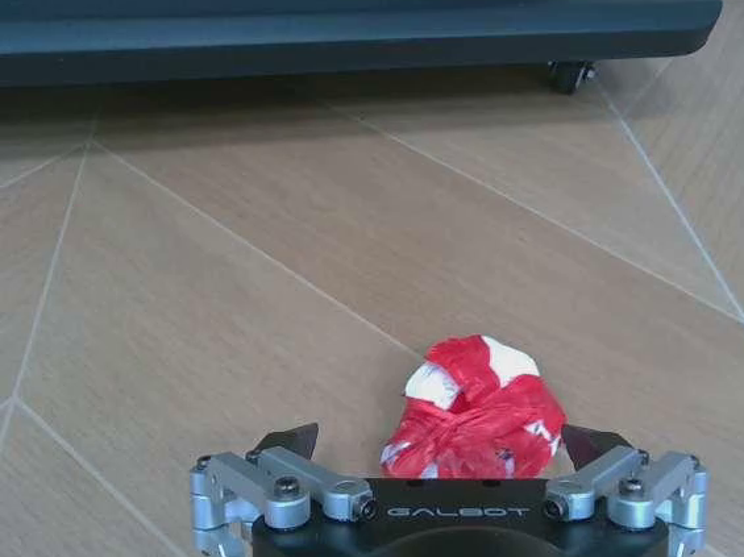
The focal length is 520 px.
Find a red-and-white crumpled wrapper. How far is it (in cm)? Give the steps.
Pixel: (474, 415)
Endpoints: (404, 406), (561, 406)
Apparent span = 561 − 404 = 157 px
True span ≈ 7.4 cm
Distance from the camera = focal length × true span ÷ apparent span = 520 × 7.4 ÷ 157 = 24.5 cm
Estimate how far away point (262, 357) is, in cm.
27.5
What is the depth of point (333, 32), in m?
0.310
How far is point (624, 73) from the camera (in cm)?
45.5
